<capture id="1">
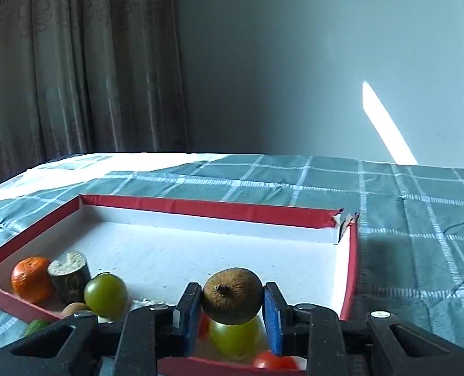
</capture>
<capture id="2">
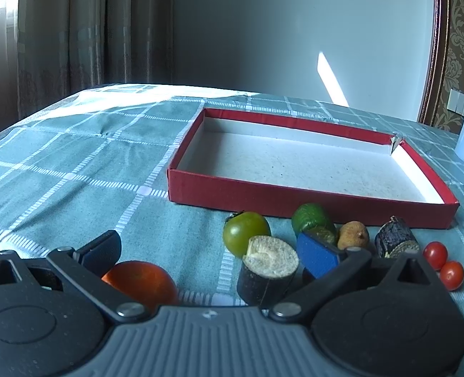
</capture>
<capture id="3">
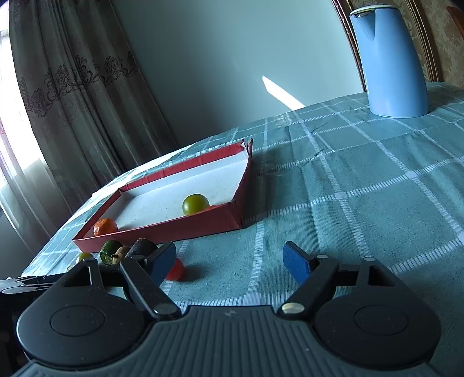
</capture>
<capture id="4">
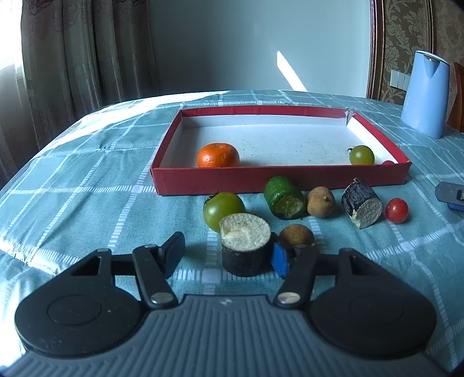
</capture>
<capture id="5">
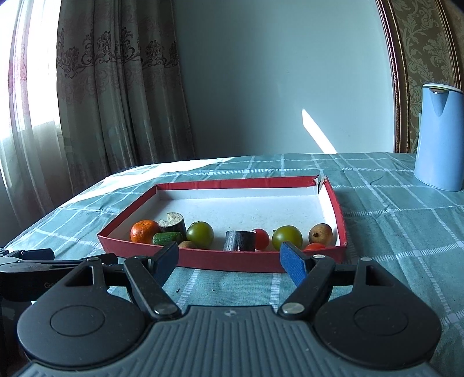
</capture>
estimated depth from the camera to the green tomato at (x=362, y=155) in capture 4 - 0.226 m
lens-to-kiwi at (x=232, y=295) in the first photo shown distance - 0.117 m
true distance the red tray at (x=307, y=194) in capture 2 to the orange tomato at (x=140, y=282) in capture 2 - 0.143 m
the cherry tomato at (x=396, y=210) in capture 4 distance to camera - 0.160 m
